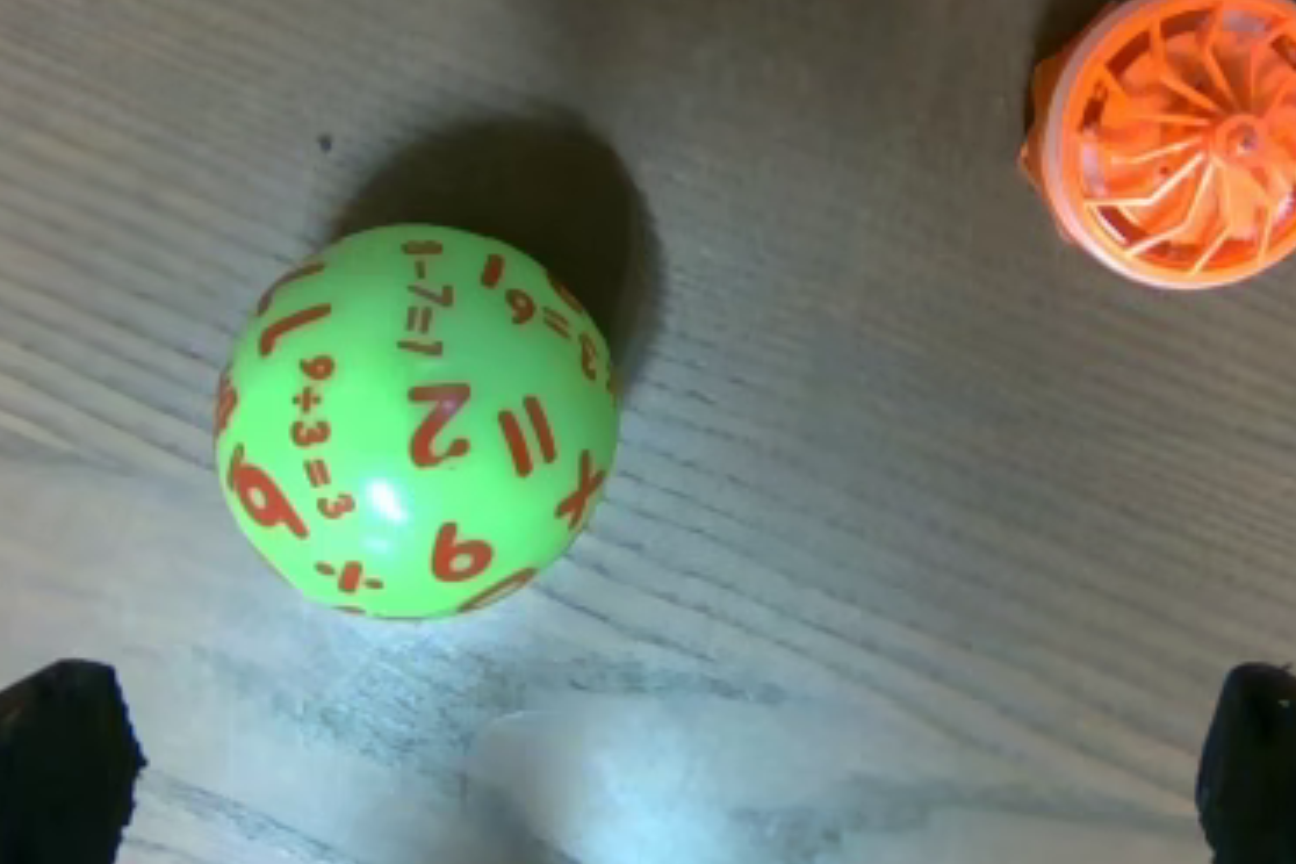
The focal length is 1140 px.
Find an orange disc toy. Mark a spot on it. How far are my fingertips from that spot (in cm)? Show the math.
Where the fingertips would meet: pixel (634, 726), depth ≈ 9.5 cm
Orange disc toy: pixel (1189, 144), depth ≈ 18.6 cm
Forward = object depth - fingertip depth = 18.6 - 9.5 = 9.1 cm
Right of the fingertips ≈ 9.1 cm
Down from the fingertips ≈ -6.4 cm
Total distance = √(forward² + right² + down²) = √(9.1² + 9.1² + (-6.4)²) = 14.4 cm
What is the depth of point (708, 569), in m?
0.235
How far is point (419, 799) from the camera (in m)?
0.249
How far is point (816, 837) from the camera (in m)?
0.249
